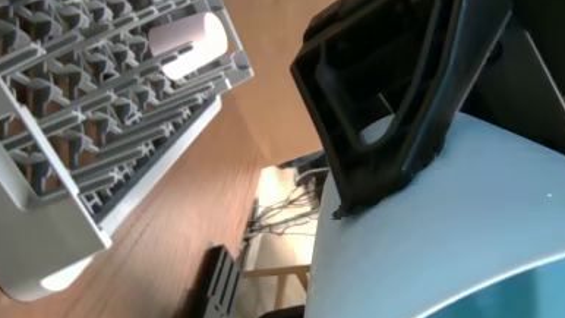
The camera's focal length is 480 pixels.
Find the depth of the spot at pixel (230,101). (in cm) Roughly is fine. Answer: Roughly 91 cm.
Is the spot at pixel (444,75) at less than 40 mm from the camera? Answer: No.
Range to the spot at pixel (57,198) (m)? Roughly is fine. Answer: Roughly 0.32 m.
